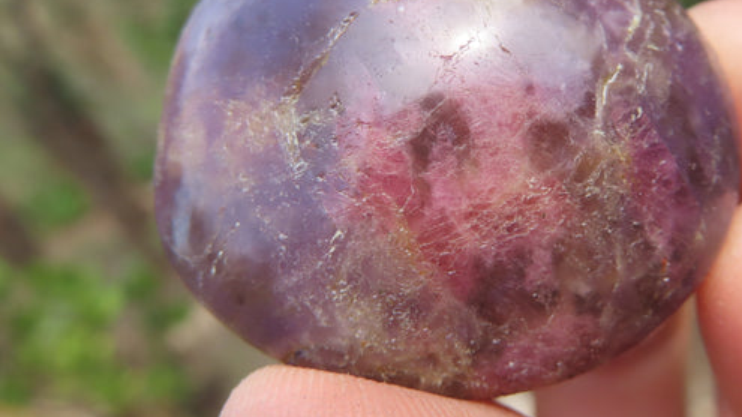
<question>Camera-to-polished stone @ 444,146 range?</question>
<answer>2.9 inches</answer>
